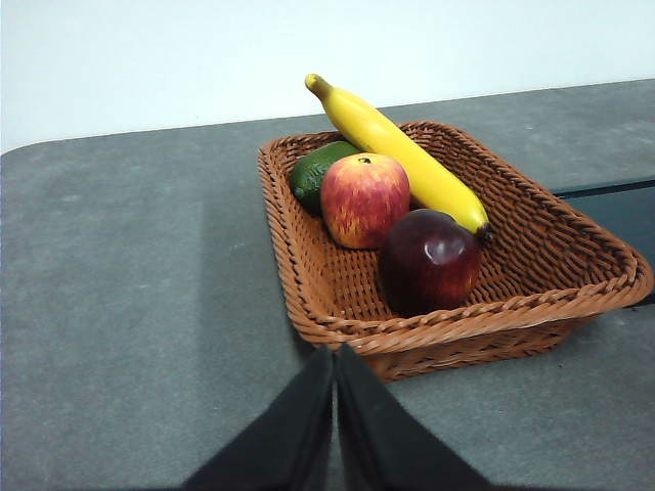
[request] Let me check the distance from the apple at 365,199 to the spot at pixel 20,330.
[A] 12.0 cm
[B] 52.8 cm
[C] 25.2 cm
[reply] C
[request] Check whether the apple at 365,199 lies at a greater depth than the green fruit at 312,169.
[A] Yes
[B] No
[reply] B
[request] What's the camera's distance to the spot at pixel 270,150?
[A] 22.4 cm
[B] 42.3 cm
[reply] B
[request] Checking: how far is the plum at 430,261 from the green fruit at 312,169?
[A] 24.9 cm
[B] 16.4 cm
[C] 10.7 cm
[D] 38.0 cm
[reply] B
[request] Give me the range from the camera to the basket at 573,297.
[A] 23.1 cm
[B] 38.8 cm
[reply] A
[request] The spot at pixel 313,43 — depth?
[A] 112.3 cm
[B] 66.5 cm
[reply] B
